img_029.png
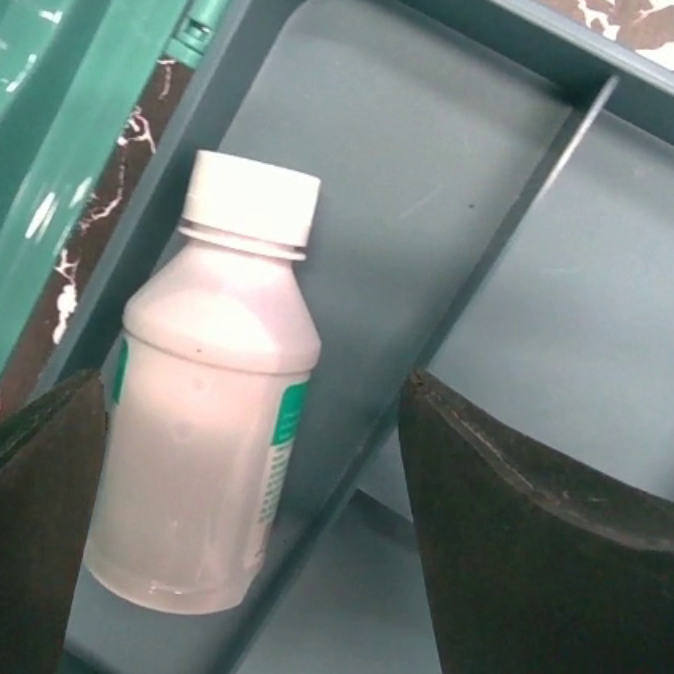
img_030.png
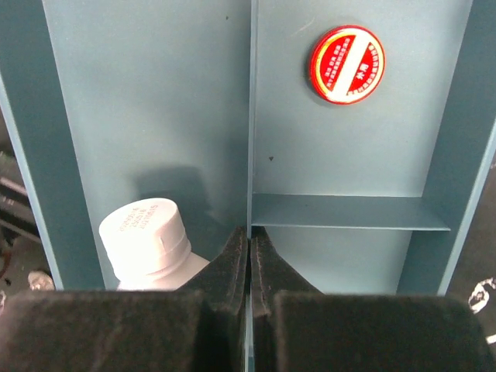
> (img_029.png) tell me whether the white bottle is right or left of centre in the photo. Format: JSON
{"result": "left"}
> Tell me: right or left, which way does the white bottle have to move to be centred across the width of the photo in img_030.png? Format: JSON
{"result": "right"}
